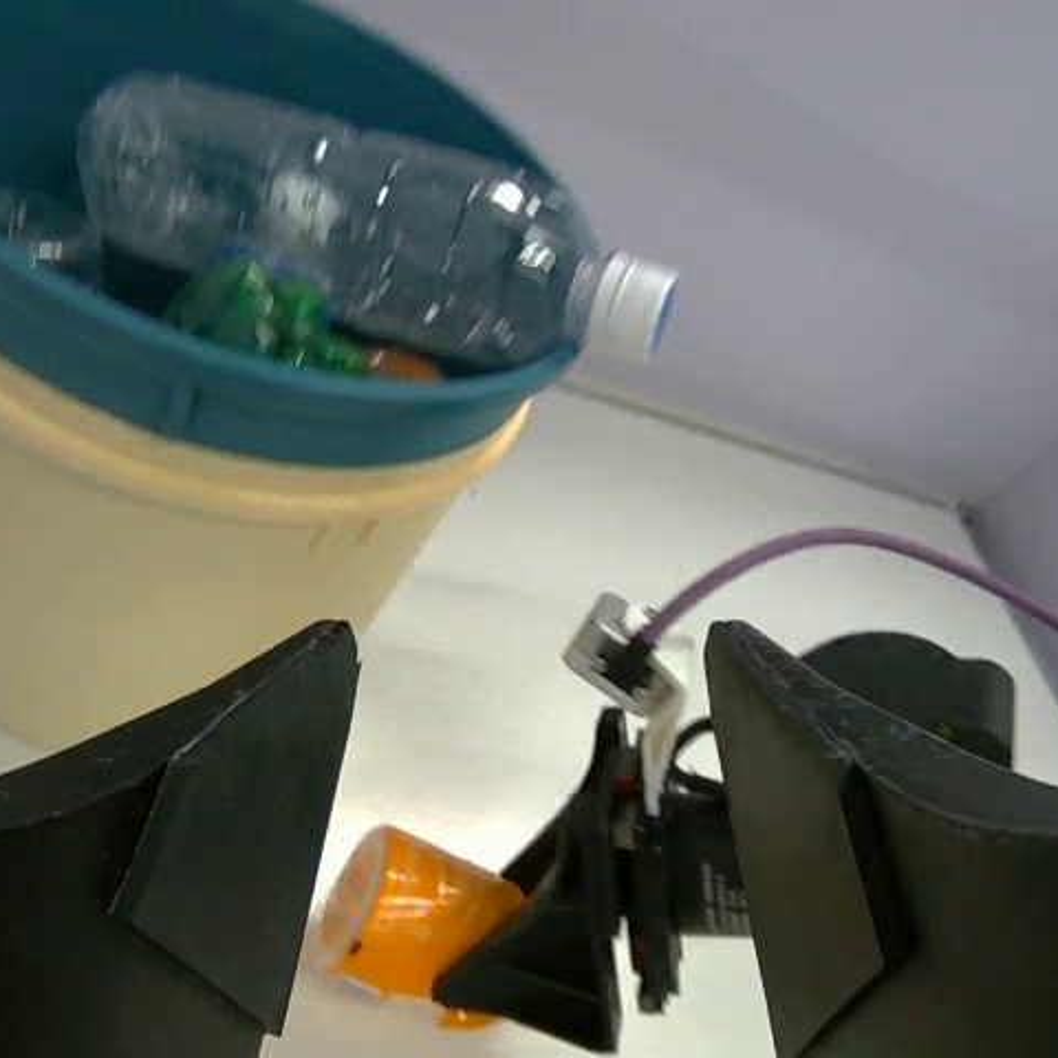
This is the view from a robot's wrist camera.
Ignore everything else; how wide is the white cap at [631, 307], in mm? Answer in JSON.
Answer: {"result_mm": 25}
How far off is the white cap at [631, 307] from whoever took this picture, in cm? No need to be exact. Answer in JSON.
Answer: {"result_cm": 27}
